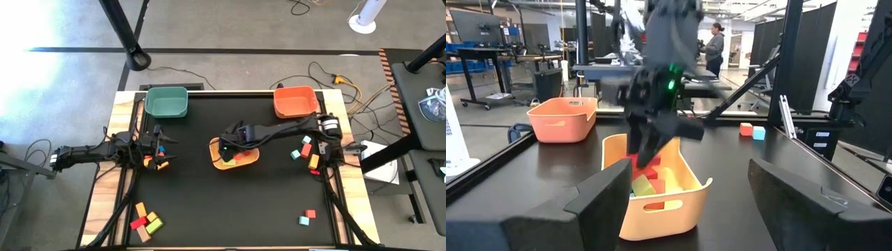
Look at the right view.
**Question:** Given the yellow bin @ (x=654, y=202) and the spot at pixel (x=672, y=81), return the one farther from the camera.
**Answer:** The spot at pixel (x=672, y=81).

**Question:** Camera distance of the spot at pixel (x=647, y=85)?
**Answer:** 294 millimetres.

**Question:** Along the viewing direction, how far away is the spot at pixel (x=827, y=119)?
**Answer:** 850 millimetres.

